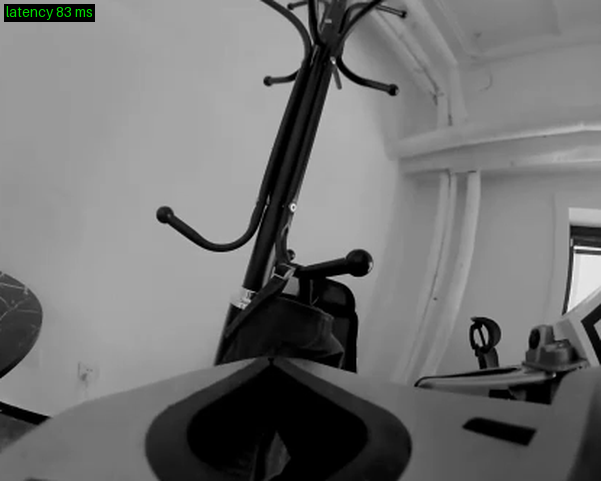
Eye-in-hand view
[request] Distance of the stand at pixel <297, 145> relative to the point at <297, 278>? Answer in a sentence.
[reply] A straight line from the point at <297, 278> to the stand at pixel <297, 145> would be 168 mm long.
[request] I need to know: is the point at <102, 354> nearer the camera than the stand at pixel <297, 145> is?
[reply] No.
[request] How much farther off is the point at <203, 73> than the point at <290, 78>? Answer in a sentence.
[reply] Seen from the camera, the point at <203, 73> lies further off than the point at <290, 78> by about 393 mm.
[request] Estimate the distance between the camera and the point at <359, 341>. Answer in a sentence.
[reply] Judging by eye, the point at <359, 341> is 1428 mm from the camera.
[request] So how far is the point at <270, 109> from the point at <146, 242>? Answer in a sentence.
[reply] The estimated distance from the point at <146, 242> to the point at <270, 109> is 793 mm.
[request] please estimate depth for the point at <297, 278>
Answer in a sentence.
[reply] Relative to the camera, the point at <297, 278> sits at a depth of 204 mm.
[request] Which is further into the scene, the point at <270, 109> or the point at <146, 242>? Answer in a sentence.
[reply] Between the point at <270, 109> and the point at <146, 242>, the object deeper in the scene is the point at <270, 109>.
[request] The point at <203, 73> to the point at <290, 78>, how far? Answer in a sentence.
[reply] Going straight from the point at <203, 73> to the point at <290, 78> covers 686 mm.
